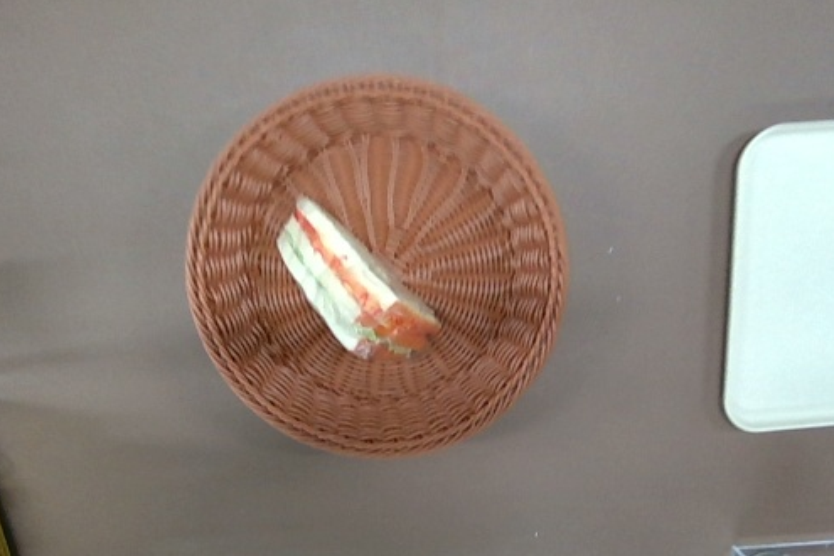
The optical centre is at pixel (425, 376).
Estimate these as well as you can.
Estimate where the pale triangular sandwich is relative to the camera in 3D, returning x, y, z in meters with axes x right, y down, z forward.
[-0.053, -0.066, 0.454]
